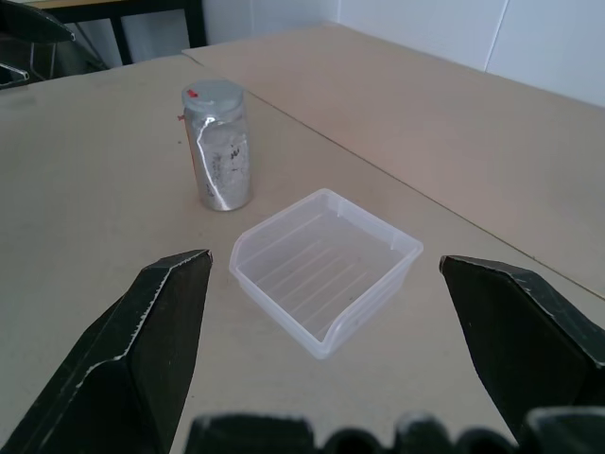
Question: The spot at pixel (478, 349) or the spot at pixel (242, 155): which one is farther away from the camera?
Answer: The spot at pixel (242, 155).

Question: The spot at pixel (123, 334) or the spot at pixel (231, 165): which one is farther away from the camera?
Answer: The spot at pixel (231, 165).

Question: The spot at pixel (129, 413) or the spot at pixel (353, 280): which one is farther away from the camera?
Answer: The spot at pixel (353, 280).

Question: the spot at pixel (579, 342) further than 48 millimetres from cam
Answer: Yes.

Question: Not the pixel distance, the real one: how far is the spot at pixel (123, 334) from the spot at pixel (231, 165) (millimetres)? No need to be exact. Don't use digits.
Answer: Two hundred eighty-seven millimetres.

